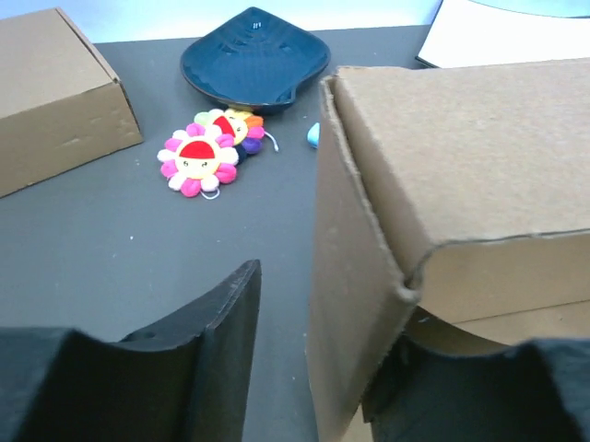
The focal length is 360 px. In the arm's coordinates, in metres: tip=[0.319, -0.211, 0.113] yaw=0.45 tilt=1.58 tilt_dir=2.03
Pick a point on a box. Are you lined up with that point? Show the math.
Box: pixel (66, 114)
Spot straight below the gripper: (301, 267)
Gap right in the image: about -0.191 m
Gap up in the image: about 0.169 m
Image right, in the arm's axes = (cos(yaw), sin(yaw)) = (cos(0.45), sin(0.45)) = (0.900, 0.435)
Image up, in the arm's axes = (-sin(yaw), cos(yaw)) = (-0.435, 0.900)
Move = gap right * image right + gap up * image up = -0.191 * (0.900, 0.435) + 0.169 * (-0.435, 0.900) = (-0.245, 0.069) m
Goal = tip + move = (0.319, -0.211) + (-0.245, 0.069) = (0.074, -0.142) m
Length of the move = sqrt((-0.245)^2 + 0.069^2) = 0.255 m
Lined up (within 0.02 m)? 0.255 >= 0.02, so no
